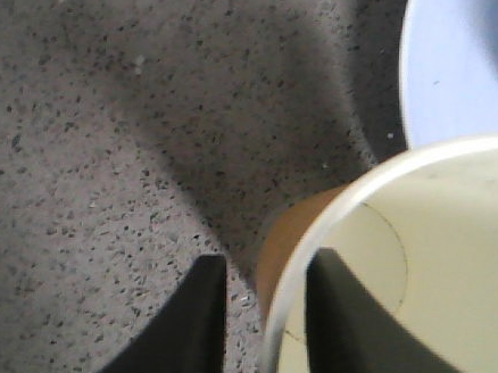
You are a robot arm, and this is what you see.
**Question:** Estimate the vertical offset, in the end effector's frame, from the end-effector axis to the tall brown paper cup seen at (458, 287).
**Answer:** 3.1 cm down.

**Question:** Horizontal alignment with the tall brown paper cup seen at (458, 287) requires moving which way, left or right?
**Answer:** Right.

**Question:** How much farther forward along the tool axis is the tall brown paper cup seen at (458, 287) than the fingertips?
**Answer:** 4.4 cm.

